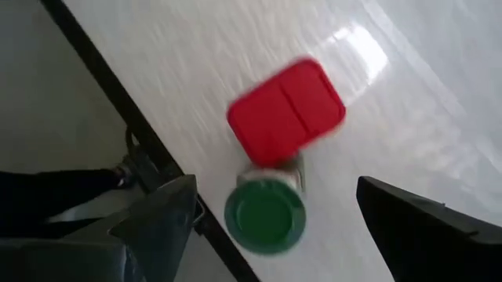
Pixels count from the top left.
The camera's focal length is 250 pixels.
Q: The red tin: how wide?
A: 4.7 cm.
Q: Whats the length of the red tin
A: 6.9 cm.
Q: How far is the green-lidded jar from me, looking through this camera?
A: 14.6 cm.
